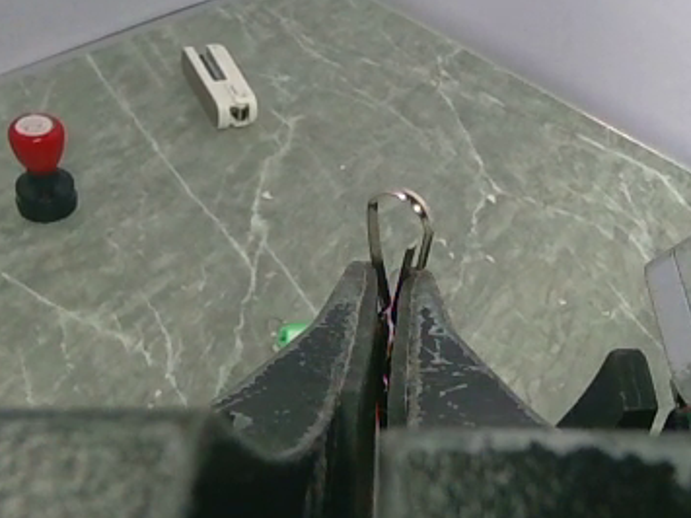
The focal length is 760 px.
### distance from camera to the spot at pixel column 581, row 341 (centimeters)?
56.1

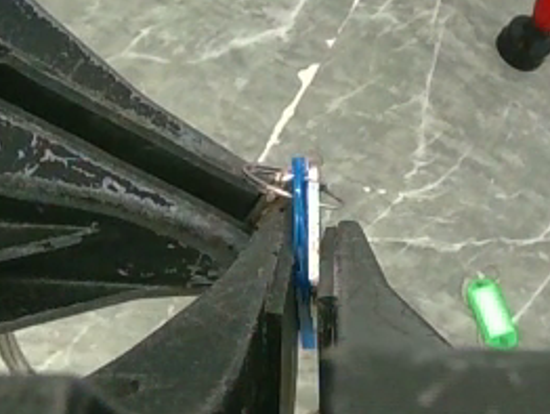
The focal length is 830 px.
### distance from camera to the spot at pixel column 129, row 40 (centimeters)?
53.8

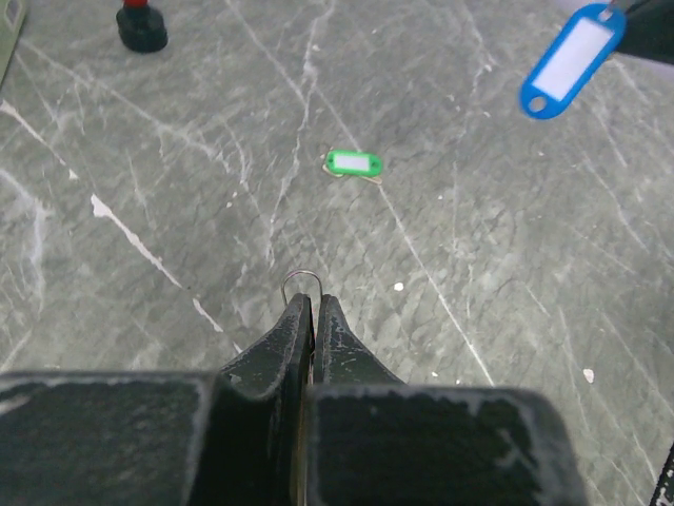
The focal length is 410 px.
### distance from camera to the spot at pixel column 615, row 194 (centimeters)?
40.4

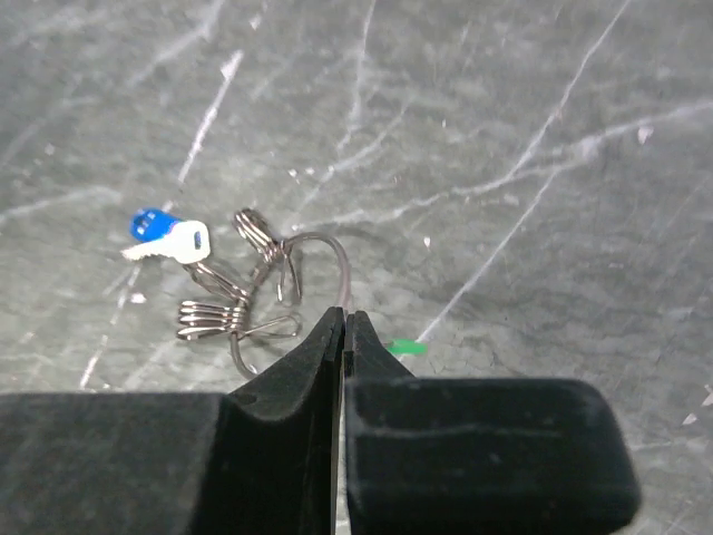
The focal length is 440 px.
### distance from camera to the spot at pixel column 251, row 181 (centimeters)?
27.4

